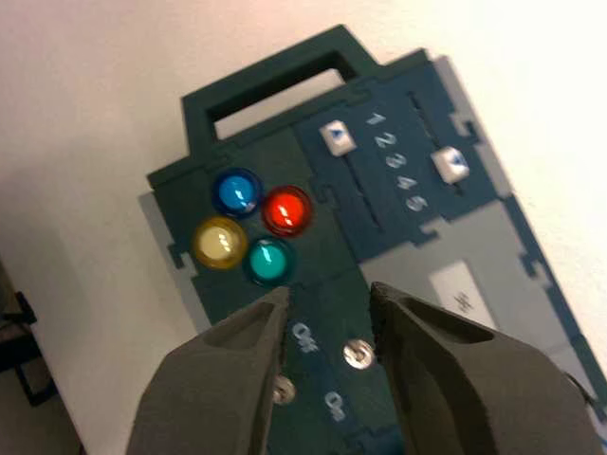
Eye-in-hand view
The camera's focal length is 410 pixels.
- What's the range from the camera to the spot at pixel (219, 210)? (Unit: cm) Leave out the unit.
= 25.7
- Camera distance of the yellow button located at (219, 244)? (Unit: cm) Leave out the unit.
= 25.0
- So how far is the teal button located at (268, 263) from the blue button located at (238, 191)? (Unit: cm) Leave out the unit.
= 4.8
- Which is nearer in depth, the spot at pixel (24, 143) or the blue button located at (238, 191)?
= blue button located at (238, 191)
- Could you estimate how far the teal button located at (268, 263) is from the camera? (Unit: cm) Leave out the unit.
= 24.8
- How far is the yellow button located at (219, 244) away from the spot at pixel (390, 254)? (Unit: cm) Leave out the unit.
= 10.7
